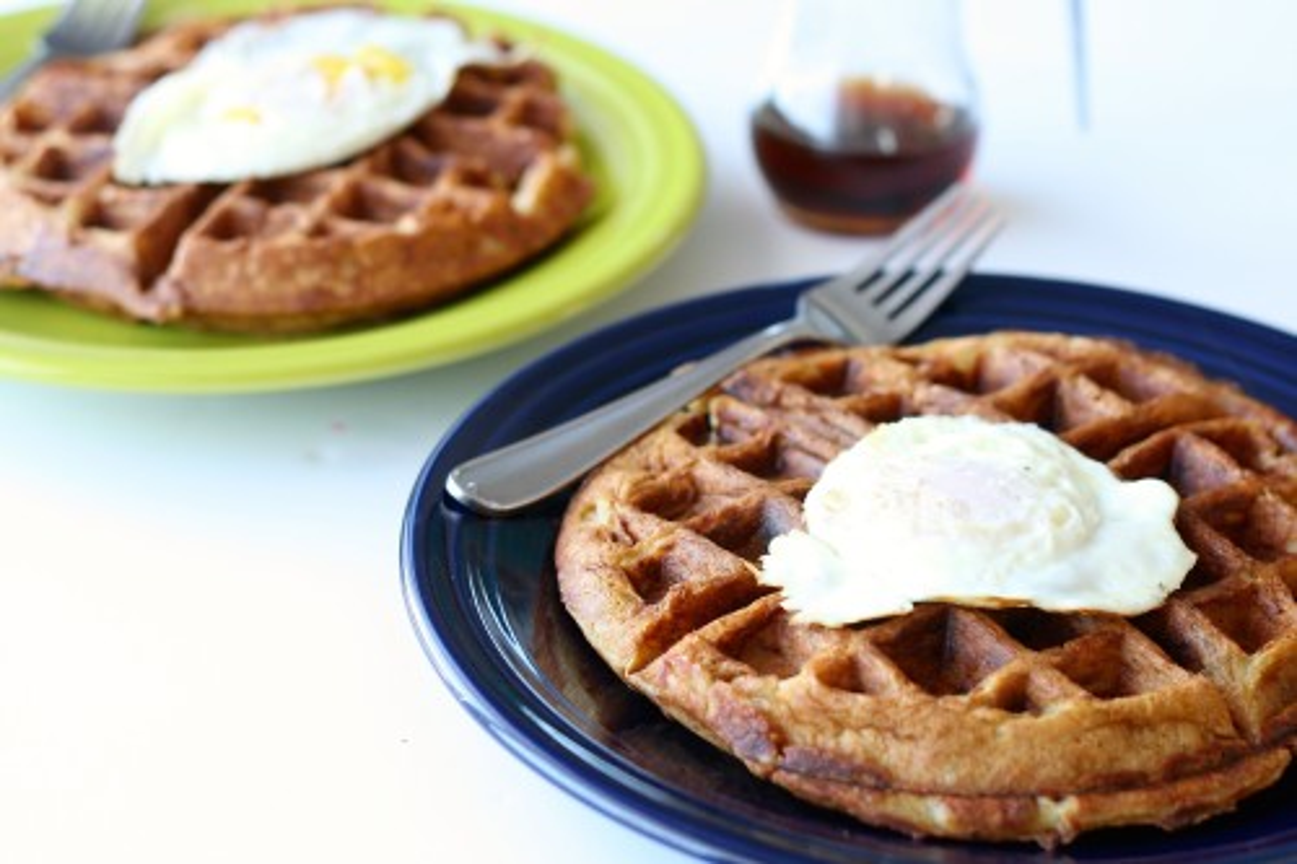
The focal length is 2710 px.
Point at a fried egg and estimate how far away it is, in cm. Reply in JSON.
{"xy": [974, 528], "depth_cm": 56.4}
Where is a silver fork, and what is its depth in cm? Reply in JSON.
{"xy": [821, 315], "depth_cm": 68.5}
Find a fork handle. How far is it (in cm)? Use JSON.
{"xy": [597, 432], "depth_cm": 62.9}
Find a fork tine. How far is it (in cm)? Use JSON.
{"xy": [916, 245], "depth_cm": 72.2}
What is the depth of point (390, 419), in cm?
70.1
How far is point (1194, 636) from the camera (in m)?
0.557
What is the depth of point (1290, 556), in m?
0.583
